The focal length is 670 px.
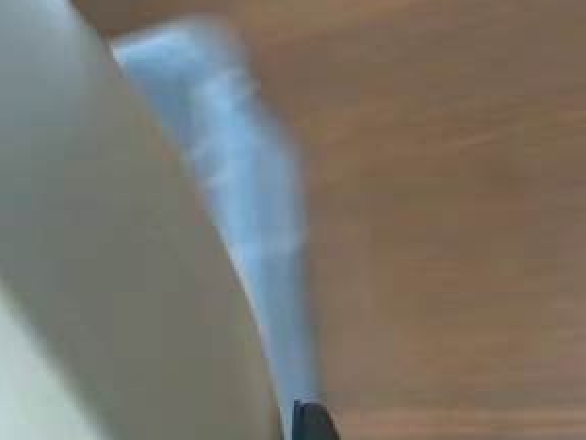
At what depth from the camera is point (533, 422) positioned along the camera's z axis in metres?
0.356

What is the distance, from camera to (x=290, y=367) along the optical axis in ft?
1.317

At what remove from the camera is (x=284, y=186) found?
417mm

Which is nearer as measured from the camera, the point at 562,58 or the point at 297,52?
the point at 562,58

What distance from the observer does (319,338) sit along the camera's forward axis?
398 millimetres

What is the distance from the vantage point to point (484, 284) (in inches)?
14.62

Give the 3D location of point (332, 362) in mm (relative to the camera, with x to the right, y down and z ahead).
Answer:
(22, 83, 394)

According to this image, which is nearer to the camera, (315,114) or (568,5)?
(568,5)

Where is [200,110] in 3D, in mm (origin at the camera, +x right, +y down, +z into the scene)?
(-61, -72, 436)

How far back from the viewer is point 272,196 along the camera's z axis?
0.415 meters

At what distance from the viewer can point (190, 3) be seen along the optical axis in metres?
0.456

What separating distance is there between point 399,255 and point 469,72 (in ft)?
0.369

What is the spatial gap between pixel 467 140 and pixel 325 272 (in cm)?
11.2

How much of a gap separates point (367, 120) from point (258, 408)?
1.115 ft

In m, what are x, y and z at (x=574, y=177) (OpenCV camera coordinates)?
(0.149, -0.023, 0.362)

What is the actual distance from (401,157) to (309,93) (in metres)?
0.072

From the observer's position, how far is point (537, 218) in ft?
1.202

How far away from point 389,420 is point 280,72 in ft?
0.724

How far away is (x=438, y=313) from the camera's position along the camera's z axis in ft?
1.239
